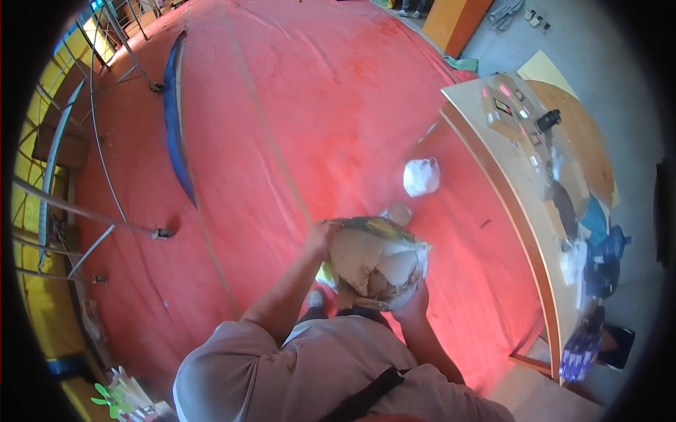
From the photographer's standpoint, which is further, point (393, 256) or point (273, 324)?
point (393, 256)

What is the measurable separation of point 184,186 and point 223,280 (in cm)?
78.9

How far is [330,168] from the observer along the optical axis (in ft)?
4.86

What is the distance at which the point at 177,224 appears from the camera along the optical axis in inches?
50.15

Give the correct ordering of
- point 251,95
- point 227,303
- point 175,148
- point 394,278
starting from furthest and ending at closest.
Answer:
1. point 251,95
2. point 175,148
3. point 227,303
4. point 394,278

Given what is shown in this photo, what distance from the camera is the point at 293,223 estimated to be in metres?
1.37

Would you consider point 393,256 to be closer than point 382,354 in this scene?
No

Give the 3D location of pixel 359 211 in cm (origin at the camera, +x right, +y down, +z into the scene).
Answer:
(11.2, -1.2, 145.9)

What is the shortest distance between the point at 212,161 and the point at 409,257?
5.236ft

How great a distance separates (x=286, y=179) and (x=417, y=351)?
1295 millimetres

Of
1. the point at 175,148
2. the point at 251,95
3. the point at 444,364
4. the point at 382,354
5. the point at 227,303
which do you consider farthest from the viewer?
the point at 251,95

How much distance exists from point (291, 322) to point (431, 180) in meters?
1.35

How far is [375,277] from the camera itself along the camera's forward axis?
56.2cm

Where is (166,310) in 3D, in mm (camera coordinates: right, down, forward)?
(-1389, 770, 1146)

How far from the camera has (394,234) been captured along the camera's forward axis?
549 mm

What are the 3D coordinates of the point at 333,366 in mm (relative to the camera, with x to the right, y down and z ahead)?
(-10, 185, 211)

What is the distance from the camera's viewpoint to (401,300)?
0.50m

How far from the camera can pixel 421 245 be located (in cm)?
56.0

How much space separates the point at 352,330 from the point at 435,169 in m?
1.38

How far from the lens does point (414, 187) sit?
1.44 m

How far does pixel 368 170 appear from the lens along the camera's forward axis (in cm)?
149.1

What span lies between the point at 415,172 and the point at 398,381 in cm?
136.8
